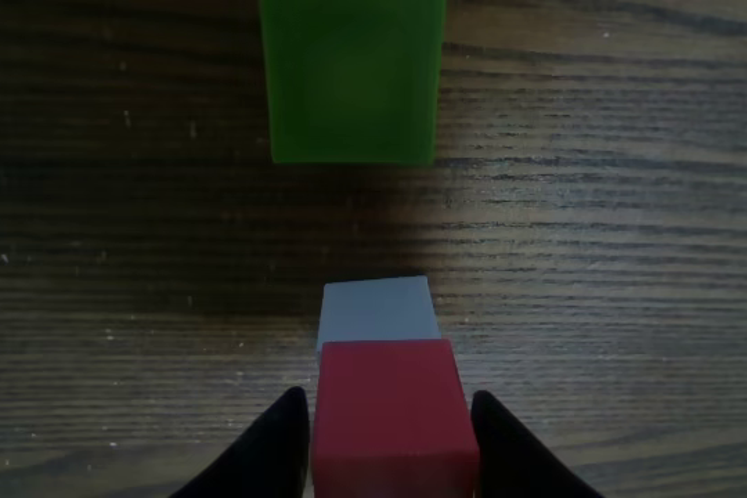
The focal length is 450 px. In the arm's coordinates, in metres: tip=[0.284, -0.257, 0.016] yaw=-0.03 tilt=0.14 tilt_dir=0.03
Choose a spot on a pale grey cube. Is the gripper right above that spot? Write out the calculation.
Pale grey cube: pixel (376, 311)
Going straight down, the gripper lands at: (380, 337)
Gap right in the picture ≈ -0.001 m
Gap up in the picture ≈ 0.017 m
Picture right, in the arm's axes = (cos(yaw), sin(yaw)) = (cos(-0.03), sin(-0.03)) = (1.000, -0.030)
Picture up, in the arm's axes = (-sin(yaw), cos(yaw)) = (0.030, 1.000)
Move = gap right × picture right + gap up × picture up = -0.001 × (1.000, -0.030) + 0.017 × (0.030, 1.000) = (0.000, 0.017) m
New position = tip + move = (0.284, -0.257) + (0.000, 0.017) = (0.284, -0.240) m
Length of the move = √(0.000² + 0.017²) = 0.017 m
Lined up (within 0.02 m)? 0.017 < 0.02, so yes
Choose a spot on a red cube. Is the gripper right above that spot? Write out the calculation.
Red cube: pixel (394, 426)
Going straight down, the gripper lands at: (380, 337)
Gap right in the picture ≈ 0.000 m
Gap up in the picture ≈ 0.018 m, ignoring height (the point only appears below the landing spot because of the viewpoint)
Picture right, in the arm's axes = (cos(yaw), sin(yaw)) = (cos(-0.03), sin(-0.03)) = (1.000, -0.030)
Picture up, in the arm's axes = (-sin(yaw), cos(yaw)) = (0.030, 1.000)
Move = gap right × picture right + gap up × picture up = 0.000 × (1.000, -0.030) + 0.018 × (0.030, 1.000) = (0.001, 0.018) m
New position = tip + move = (0.284, -0.257) + (0.001, 0.018) = (0.285, -0.239) m
Length of the move = √(0.001² + 0.018²) = 0.018 m
Lined up (within 0.02 m)? 0.018 < 0.02, so yes
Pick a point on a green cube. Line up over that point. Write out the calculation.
Green cube: pixel (350, 78)
Going straight down, the gripper lands at: (380, 337)
Gap right in the picture ≈ -0.004 m
Gap up in the picture ≈ 0.068 m
Picture right, in the arm's axes = (cos(yaw), sin(yaw)) = (cos(-0.03), sin(-0.03)) = (1.000, -0.030)
Picture up, in the arm's axes = (-sin(yaw), cos(yaw)) = (0.030, 1.000)
Move = gap right × picture right + gap up × picture up = -0.004 × (1.000, -0.030) + 0.068 × (0.030, 1.000) = (-0.002, 0.068) m
New position = tip + move = (0.284, -0.257) + (-0.002, 0.068) = (0.282, -0.189) m
Length of the move = √((-0.002)² + 0.068²) = 0.068 m
Lined up before the move (within 0.02 m)? 0.068 ≥ 0.02, so no
